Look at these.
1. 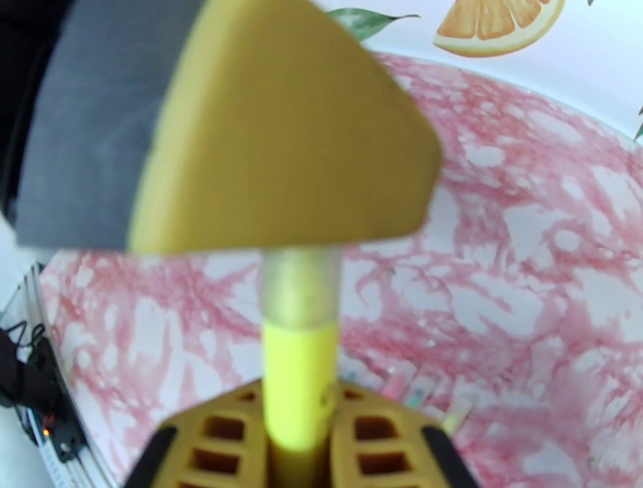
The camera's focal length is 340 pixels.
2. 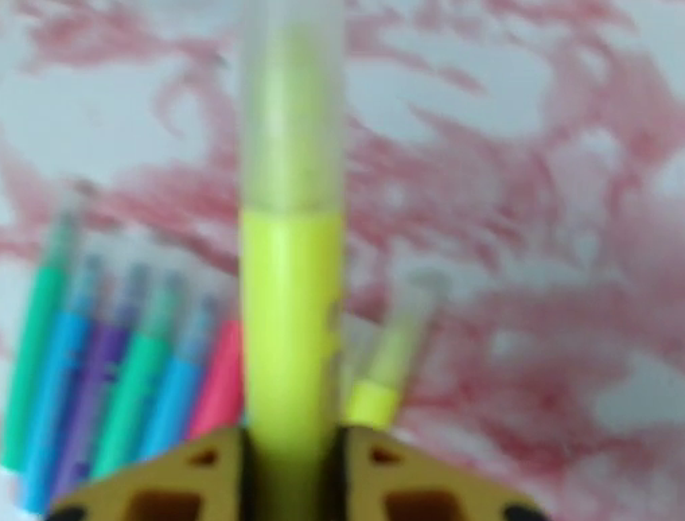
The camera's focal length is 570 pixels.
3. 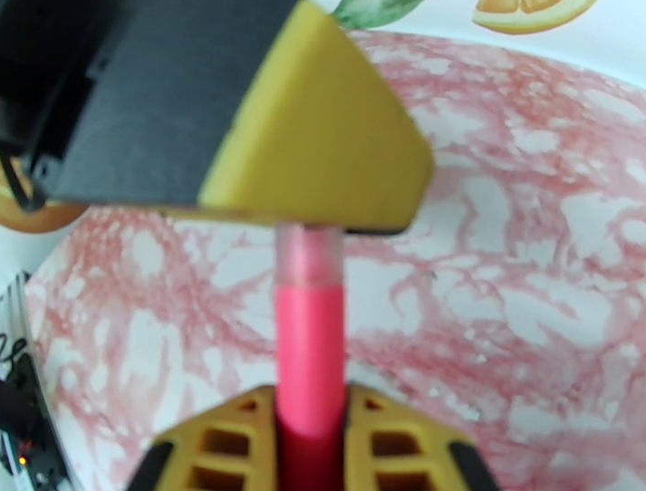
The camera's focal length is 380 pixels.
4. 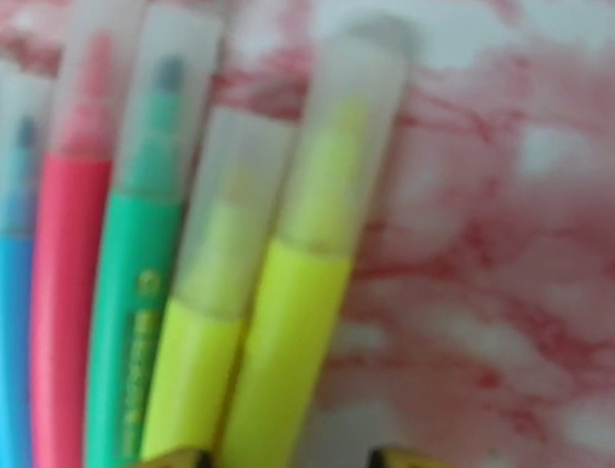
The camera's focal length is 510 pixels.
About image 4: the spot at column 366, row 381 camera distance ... 0.097 meters
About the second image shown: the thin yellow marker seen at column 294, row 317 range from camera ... 0.077 meters
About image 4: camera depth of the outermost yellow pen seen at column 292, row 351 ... 0.087 meters
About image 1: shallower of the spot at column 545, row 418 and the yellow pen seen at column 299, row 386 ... the yellow pen seen at column 299, row 386
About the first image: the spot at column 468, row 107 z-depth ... 0.371 meters
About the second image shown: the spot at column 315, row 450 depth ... 0.082 meters
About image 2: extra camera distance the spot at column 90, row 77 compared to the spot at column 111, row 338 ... 0.039 meters
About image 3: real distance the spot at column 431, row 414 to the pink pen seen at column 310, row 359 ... 0.175 meters
